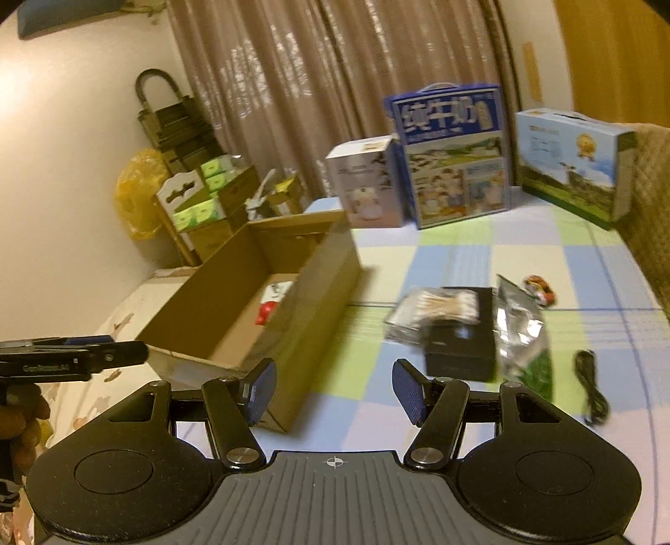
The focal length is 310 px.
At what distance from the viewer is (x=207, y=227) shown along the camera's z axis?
130.4 cm

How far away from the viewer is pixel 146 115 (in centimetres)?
143.8

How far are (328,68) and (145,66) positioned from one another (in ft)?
4.055

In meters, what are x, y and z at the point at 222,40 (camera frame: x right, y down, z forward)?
(-0.679, -1.515, 1.370)

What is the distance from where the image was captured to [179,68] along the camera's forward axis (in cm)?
159.6

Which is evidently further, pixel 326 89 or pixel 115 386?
pixel 326 89

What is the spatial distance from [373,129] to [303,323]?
4.711 ft

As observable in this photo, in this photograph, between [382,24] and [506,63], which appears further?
[382,24]

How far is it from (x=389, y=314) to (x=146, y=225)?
1525 mm

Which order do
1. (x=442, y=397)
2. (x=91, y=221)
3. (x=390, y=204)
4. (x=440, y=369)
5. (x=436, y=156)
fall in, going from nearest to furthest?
(x=442, y=397), (x=440, y=369), (x=436, y=156), (x=390, y=204), (x=91, y=221)

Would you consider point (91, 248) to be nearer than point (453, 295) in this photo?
No

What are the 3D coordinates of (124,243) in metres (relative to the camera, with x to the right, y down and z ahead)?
(-1.191, -0.267, 1.485)

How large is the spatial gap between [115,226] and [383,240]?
61.09 inches

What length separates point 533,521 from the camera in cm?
3.4

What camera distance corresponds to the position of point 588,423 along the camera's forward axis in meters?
0.233

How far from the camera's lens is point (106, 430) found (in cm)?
5.3

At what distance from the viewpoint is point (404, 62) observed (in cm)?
122.5

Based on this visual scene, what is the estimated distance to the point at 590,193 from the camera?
17.98 inches

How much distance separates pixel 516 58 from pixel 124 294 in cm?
232.6

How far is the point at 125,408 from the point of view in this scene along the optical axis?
67 mm

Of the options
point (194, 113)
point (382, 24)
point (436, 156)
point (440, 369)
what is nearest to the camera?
point (440, 369)

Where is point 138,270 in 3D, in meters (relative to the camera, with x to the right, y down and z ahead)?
(-1.146, -0.118, 1.583)

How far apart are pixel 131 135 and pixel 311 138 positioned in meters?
1.101
